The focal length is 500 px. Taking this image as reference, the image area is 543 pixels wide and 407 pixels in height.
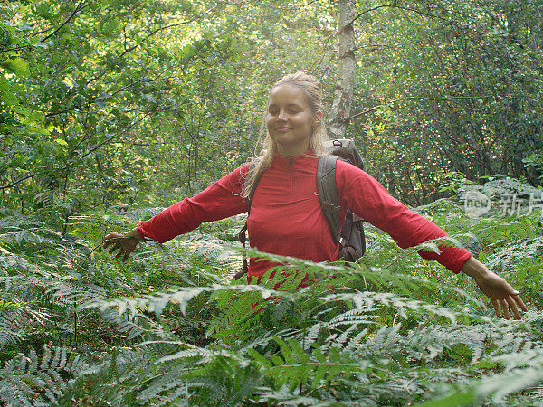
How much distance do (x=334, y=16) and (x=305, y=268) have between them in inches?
505

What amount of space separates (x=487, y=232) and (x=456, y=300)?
83 cm

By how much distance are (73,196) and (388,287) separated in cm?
432

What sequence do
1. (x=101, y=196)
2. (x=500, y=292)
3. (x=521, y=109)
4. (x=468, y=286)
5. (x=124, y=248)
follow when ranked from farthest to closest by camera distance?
(x=521, y=109), (x=101, y=196), (x=124, y=248), (x=468, y=286), (x=500, y=292)

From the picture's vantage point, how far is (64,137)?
5.58 m

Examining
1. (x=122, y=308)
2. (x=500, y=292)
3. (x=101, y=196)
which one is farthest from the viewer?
(x=101, y=196)

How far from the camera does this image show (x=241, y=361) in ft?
4.56

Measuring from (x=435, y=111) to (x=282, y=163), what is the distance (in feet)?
33.7

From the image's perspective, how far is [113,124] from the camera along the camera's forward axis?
252 inches

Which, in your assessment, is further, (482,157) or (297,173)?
(482,157)

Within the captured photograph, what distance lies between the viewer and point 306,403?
128 centimetres

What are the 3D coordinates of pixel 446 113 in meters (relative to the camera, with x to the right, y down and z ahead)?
(4.36, -2.24, 12.24)

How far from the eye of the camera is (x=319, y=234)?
113 inches

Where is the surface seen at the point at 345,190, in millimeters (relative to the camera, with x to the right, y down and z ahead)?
(432, -77, 2908)

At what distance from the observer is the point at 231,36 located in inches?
271

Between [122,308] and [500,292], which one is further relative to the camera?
[500,292]

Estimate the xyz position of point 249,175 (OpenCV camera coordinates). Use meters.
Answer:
(-0.14, -0.19, 3.30)

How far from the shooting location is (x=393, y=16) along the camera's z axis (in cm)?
1296

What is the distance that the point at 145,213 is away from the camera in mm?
5734

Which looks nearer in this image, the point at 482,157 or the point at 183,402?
the point at 183,402

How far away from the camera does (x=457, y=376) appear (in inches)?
56.0

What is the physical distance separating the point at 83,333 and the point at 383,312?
64.4 inches

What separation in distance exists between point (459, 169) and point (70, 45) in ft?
32.3
